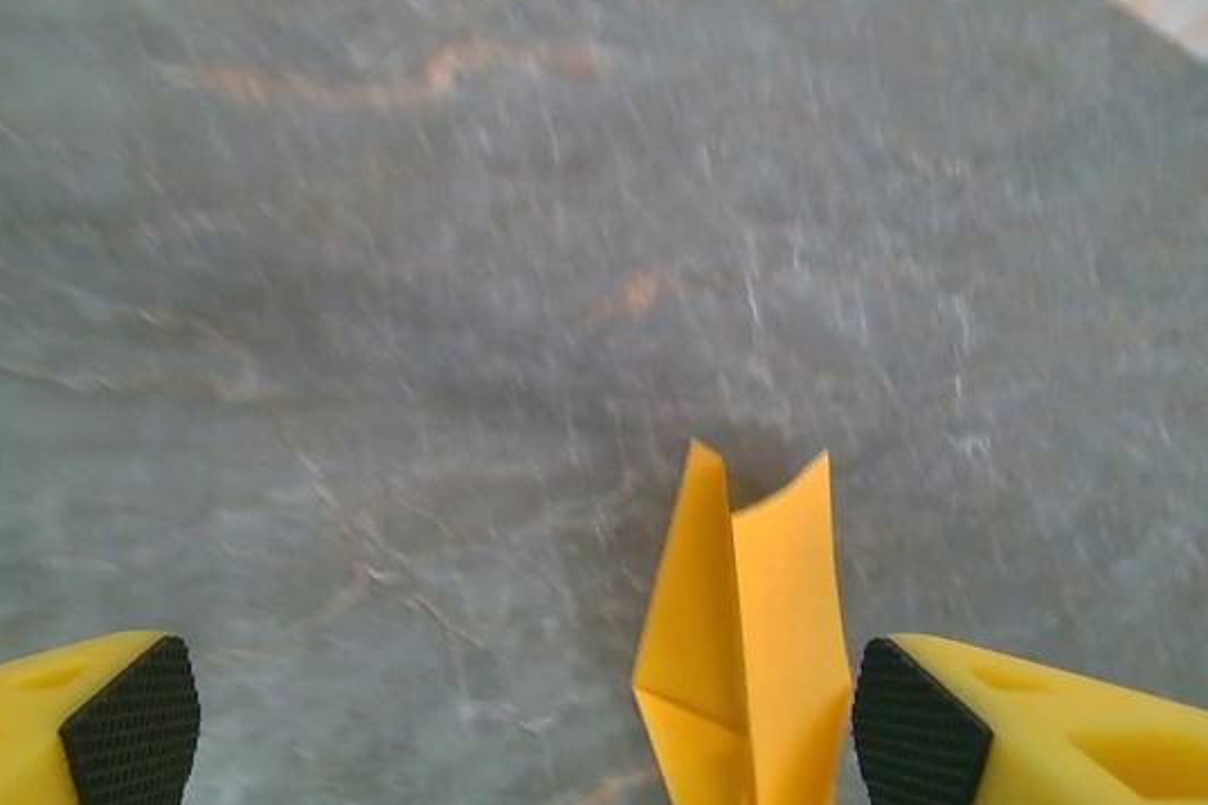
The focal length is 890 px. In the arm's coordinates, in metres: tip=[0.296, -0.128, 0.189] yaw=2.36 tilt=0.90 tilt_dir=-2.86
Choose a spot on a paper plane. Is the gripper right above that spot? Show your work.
Paper plane: pixel (750, 673)
Going straight down, the gripper lands at: (190, 645)
Gap right in the picture ≈ 0.184 m
Gap up in the picture ≈ -0.012 m
Picture right, in the arm's axes = (cos(yaw), sin(yaw)) = (cos(2.36), sin(2.36)) = (-0.710, 0.704)
Picture up, in the arm's axes = (-sin(yaw), cos(yaw)) = (-0.704, -0.710)
Move = gap right * picture right + gap up * picture up = 0.184 * (-0.710, 0.704) + (-0.012) * (-0.704, -0.710) = (-0.122, 0.138) m
New position = tip + move = (0.296, -0.128) + (-0.122, 0.138) = (0.174, 0.010) m
Distance to move = sqrt((-0.122)^2 + 0.138^2) = 0.184 m
Lined up (within 0.02 m)? 0.184 >= 0.02, so no
